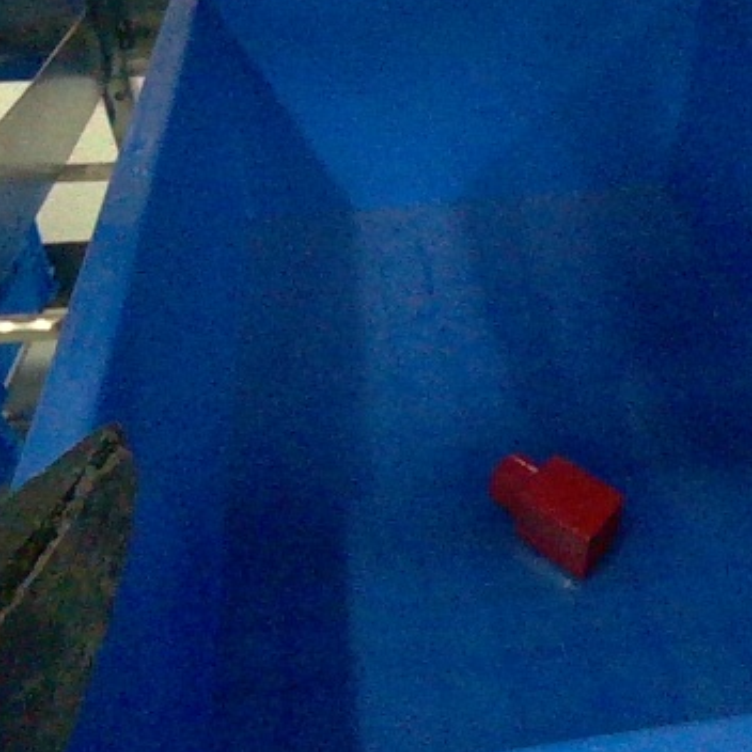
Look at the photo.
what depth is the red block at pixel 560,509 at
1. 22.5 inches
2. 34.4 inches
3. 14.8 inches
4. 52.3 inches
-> 3
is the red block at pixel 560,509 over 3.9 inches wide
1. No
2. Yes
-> 1
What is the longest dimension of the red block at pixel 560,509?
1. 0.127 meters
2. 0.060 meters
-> 2
